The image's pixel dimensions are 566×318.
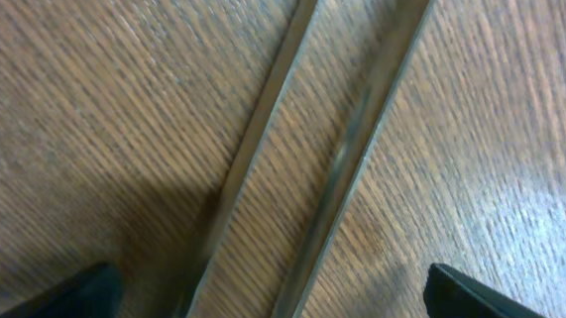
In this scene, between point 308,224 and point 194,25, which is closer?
point 194,25

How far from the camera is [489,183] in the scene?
0.10 m

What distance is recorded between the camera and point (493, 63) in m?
0.09

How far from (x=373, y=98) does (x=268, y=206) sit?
0.137ft

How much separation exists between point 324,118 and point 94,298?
77 mm

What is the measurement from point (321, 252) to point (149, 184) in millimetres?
55

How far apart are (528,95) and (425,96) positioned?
0.03 meters

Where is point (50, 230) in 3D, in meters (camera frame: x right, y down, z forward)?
(-0.066, 0.020, 0.088)

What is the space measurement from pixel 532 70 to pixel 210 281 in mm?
111

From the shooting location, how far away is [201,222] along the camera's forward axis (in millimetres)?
92

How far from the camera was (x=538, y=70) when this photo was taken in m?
0.09

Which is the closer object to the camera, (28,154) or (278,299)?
(28,154)

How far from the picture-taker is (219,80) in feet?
0.27

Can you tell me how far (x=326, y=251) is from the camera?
10.1 cm

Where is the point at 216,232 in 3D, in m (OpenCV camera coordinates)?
(-0.020, 0.022, 0.094)

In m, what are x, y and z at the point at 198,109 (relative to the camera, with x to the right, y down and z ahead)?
(-0.022, -0.013, 0.083)

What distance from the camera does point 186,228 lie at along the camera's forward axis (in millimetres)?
92

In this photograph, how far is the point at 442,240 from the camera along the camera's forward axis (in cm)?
10.5

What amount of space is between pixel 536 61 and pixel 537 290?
8.0 cm

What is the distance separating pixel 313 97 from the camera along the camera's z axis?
0.09 meters
